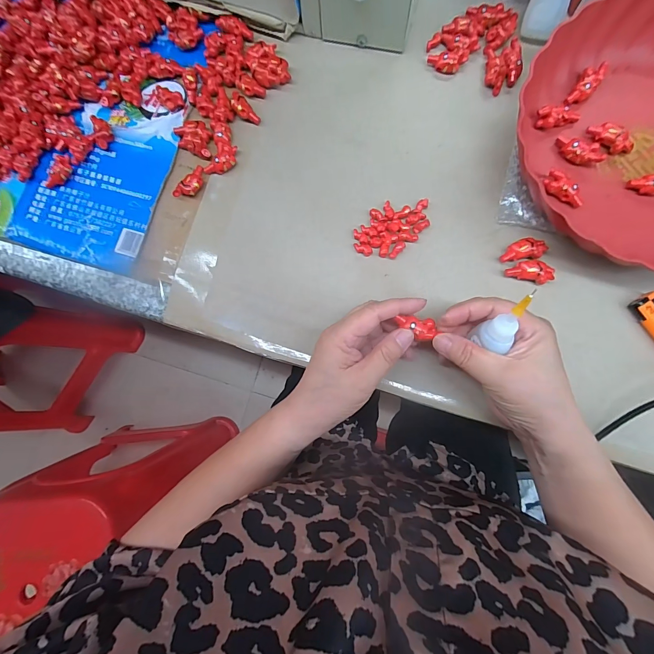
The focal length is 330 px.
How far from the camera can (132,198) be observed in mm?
340

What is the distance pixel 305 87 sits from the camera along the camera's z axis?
34.8cm

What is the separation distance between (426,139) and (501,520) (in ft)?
1.09

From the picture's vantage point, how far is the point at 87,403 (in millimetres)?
1069

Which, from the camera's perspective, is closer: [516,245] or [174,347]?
[516,245]

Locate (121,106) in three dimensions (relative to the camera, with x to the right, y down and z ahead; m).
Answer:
(-0.220, -0.236, 0.359)

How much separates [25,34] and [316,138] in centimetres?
33.6

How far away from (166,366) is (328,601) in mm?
1084

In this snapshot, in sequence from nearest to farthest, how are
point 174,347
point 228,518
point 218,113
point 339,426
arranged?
point 228,518
point 218,113
point 339,426
point 174,347

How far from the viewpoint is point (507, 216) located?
12.35 inches

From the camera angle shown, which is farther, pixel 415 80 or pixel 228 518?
pixel 415 80

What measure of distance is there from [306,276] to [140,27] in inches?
12.73

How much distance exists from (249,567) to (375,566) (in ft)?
0.21

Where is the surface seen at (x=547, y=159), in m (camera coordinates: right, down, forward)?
(0.205, -0.156, 0.312)

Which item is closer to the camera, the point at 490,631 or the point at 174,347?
the point at 490,631

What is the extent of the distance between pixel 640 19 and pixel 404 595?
48.9cm

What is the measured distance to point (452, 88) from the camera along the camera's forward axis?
33.9cm

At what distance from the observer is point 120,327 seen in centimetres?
100.9

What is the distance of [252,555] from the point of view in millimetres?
180

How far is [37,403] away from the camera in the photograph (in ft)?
3.89

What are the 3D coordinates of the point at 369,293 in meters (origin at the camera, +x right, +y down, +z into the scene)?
(0.040, -0.031, 0.318)

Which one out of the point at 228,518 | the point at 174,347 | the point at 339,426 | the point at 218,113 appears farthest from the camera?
the point at 174,347

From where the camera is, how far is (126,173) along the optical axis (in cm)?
34.8
